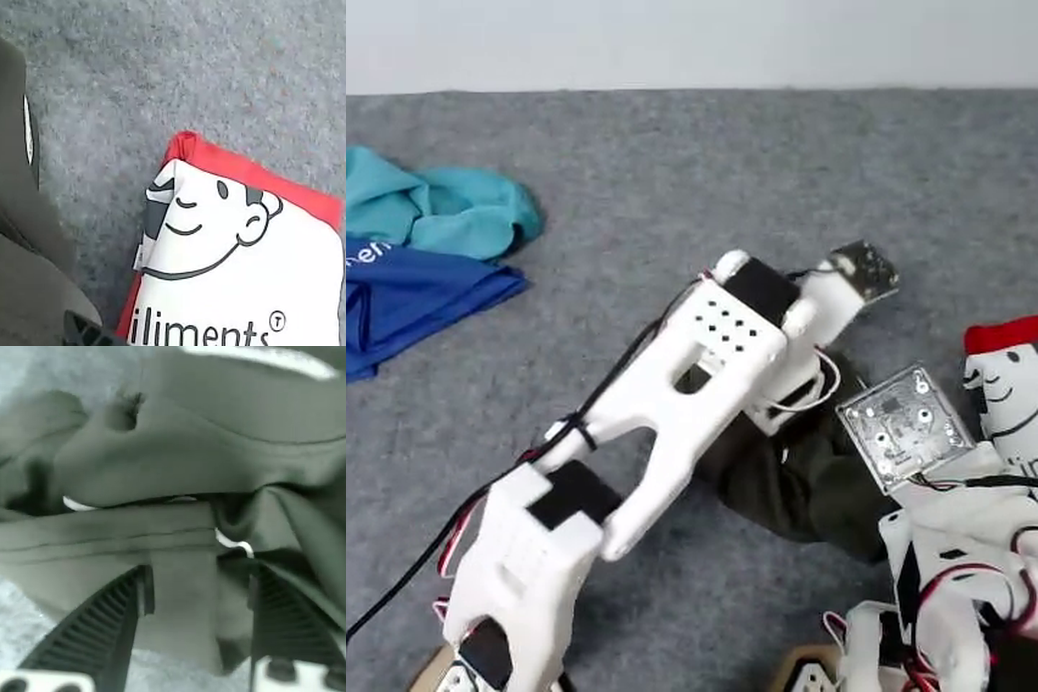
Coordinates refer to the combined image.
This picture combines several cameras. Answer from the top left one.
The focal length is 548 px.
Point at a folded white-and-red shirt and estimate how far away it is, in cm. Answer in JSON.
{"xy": [241, 307], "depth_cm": 29.8}
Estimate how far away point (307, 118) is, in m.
0.41
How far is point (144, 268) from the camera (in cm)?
28.4
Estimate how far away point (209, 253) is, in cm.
28.7
